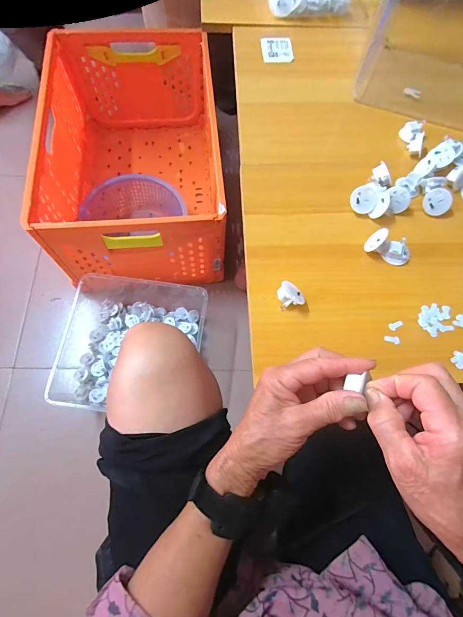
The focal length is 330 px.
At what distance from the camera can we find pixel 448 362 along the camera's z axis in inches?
14.46

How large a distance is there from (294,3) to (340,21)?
89 mm

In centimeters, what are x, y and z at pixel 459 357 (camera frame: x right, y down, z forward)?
(25.3, 5.4, 36.8)

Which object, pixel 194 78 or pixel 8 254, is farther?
pixel 8 254

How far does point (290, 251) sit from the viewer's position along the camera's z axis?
0.407 metres

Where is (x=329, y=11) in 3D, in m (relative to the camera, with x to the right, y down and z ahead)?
(0.168, -0.511, 0.570)

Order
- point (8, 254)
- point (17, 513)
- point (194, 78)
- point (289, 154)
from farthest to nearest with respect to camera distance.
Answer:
1. point (8, 254)
2. point (194, 78)
3. point (17, 513)
4. point (289, 154)

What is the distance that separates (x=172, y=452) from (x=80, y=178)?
904 mm

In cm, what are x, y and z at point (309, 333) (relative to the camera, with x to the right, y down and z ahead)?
(8.6, 2.7, 36.7)

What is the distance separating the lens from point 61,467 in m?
0.862

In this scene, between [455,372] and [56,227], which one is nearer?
[455,372]

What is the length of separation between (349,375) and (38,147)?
30.21 inches

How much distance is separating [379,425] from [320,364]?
63 mm

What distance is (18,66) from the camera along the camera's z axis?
1122 millimetres

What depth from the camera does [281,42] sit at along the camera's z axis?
1.790ft

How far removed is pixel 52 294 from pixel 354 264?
0.810 m

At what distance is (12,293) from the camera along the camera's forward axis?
1.104 metres

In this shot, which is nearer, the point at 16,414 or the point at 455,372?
the point at 455,372

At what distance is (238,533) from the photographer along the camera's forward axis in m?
0.303

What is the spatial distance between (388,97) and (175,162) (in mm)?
711

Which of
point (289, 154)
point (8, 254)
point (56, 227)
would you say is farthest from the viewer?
point (8, 254)

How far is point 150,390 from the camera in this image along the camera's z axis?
32.2cm

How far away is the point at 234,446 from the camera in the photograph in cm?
28.3
